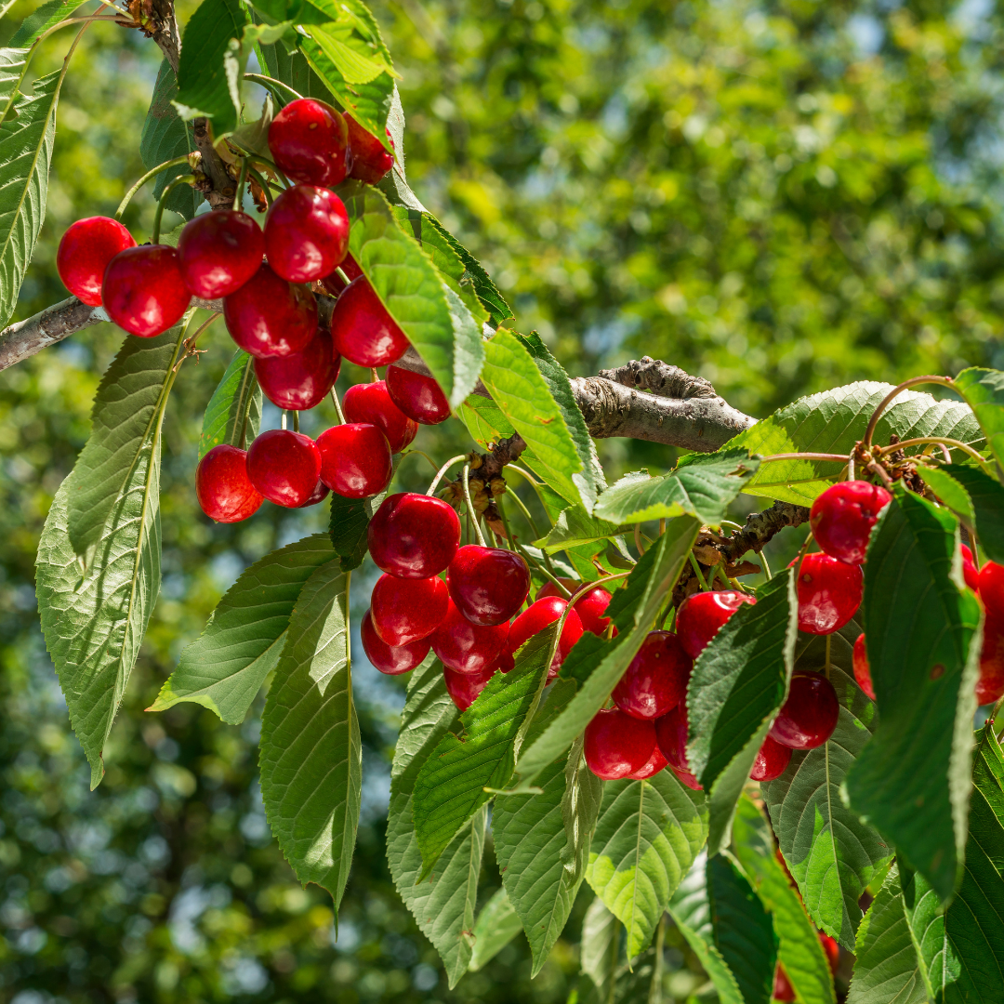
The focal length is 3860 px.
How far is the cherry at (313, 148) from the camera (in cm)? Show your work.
Opposite edges: (308, 98), (308, 184)
True span: about 2.4 cm
Span in the image = 184 - 98 = 86 px
Depth = focal length * true span / span in the image = 3860 * 2.4 / 86 = 107.7 cm
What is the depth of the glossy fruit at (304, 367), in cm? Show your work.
Opposite edges: (264, 392), (340, 355)
True span: about 2.5 cm
Span in the image = sqrt((340 - 264)^2 + (392 - 355)^2) = 85 px
Depth = focal length * true span / span in the image = 3860 * 2.5 / 85 = 113.5 cm
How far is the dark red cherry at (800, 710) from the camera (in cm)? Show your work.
Opposite edges: (824, 675), (793, 749)
True span: about 2.3 cm
Span in the image = sqrt((824 - 793)^2 + (749 - 675)^2) = 80 px
Depth = focal length * true span / span in the image = 3860 * 2.3 / 80 = 111.0 cm
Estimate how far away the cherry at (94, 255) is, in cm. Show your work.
Opposite edges: (115, 219), (72, 294)
True span: about 2.5 cm
Span in the image = sqrt((115 - 72)^2 + (294 - 219)^2) = 86 px
Depth = focal length * true span / span in the image = 3860 * 2.5 / 86 = 112.2 cm
